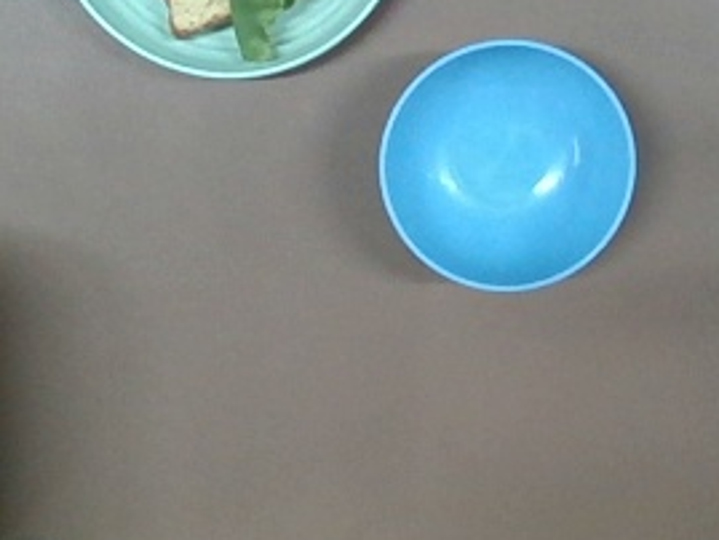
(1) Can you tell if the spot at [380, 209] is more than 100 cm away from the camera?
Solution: no
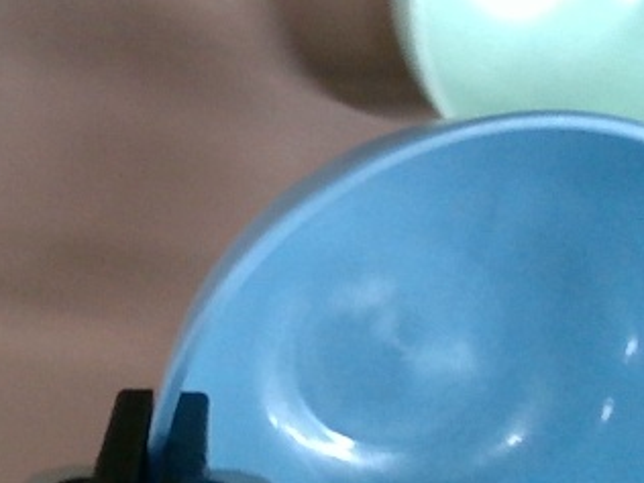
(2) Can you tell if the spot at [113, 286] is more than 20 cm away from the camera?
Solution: yes
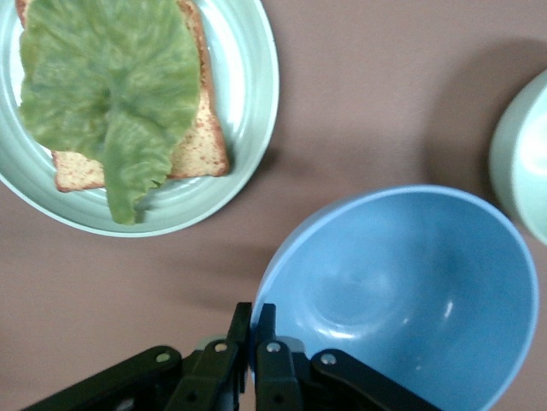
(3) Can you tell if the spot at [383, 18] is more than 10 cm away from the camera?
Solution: yes
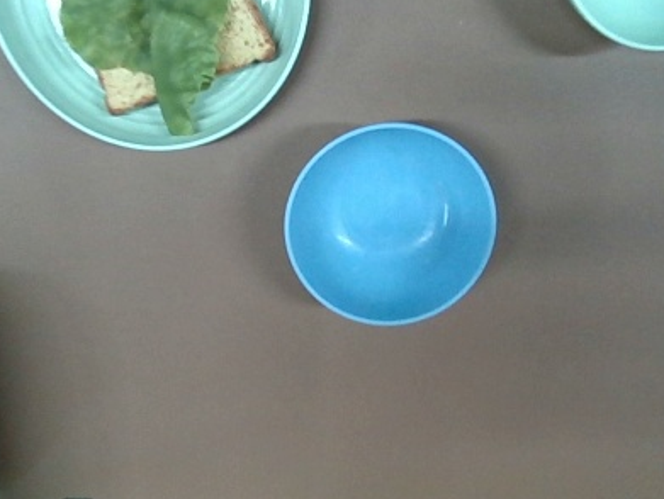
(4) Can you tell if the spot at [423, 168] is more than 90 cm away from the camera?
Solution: no
